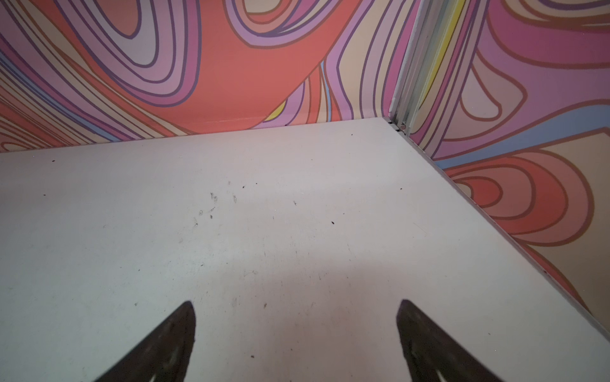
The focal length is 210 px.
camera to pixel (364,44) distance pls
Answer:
35.6 cm
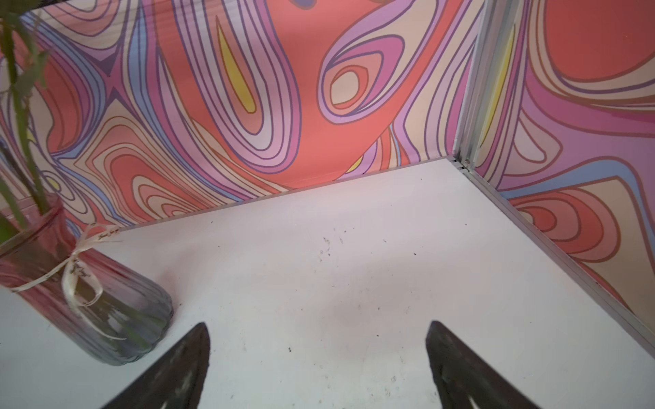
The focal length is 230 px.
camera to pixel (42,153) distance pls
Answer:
47.8 cm
